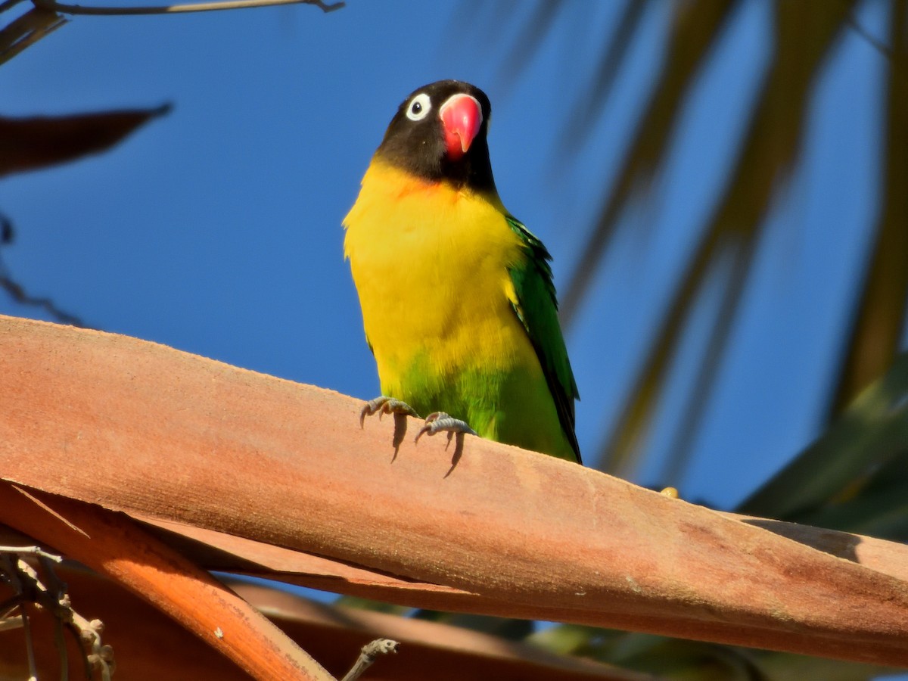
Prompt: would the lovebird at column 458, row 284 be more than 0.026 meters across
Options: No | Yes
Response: Yes

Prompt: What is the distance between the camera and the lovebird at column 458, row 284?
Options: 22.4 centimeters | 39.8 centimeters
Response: 39.8 centimeters

